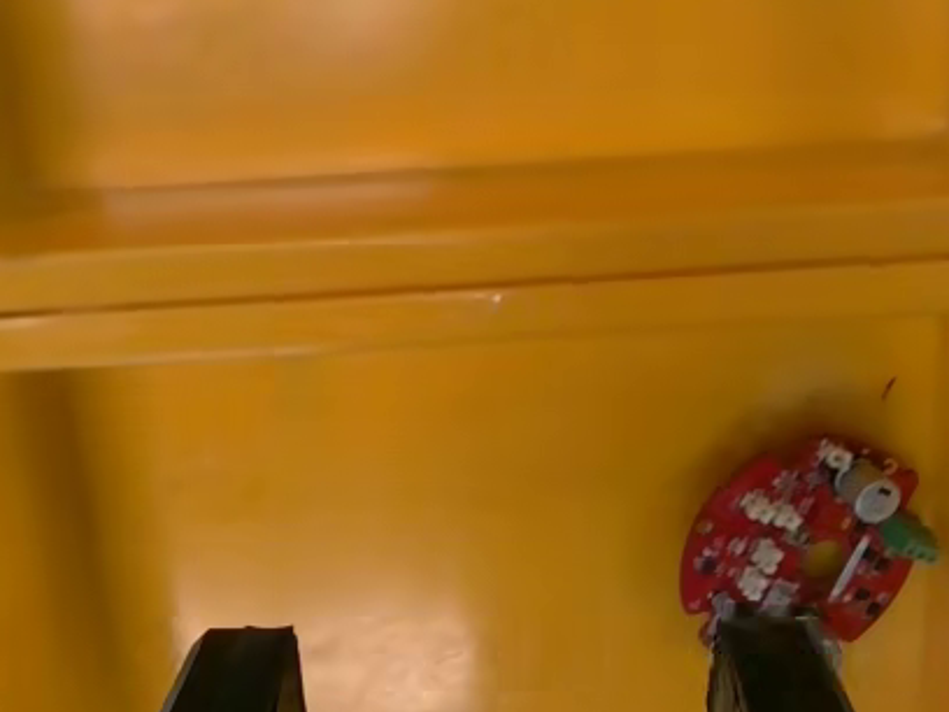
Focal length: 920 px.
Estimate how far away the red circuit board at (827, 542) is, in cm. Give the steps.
Actual size ≈ 8.8 cm
Endpoints: (685, 542), (936, 542)
Size in pixels = 936 − 685 = 251 px
Depth = focal length × actual size ÷ size in pixels = 920 × 8.8 ÷ 251 = 32.3 cm
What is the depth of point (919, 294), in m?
0.24
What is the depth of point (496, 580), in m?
0.33
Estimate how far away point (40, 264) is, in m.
0.23
